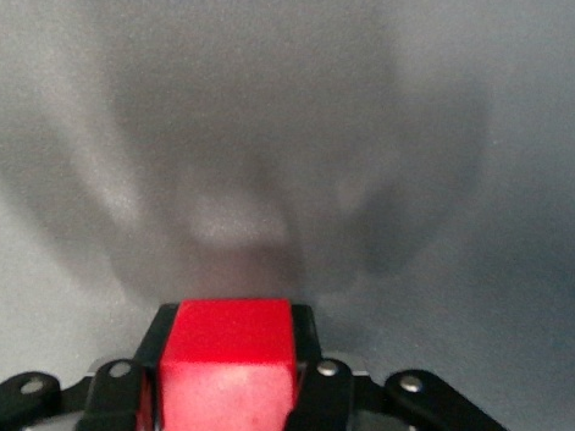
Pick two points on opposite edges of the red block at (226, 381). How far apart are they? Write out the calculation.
Real size: about 3.5 cm
Endpoints: (158, 381), (297, 381)
Size in the image = 297 - 158 = 139 px
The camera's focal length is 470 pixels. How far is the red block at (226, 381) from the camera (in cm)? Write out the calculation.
Distance = focal length * real size / size in the image = 470 * 3.5 / 139 = 11.8 cm
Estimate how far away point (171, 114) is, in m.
0.131
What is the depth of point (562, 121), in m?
0.139
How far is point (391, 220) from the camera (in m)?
0.146
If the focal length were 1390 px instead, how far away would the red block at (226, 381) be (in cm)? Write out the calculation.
Distance = focal length * real size / size in the image = 1390 * 3.5 / 139 = 35.0 cm
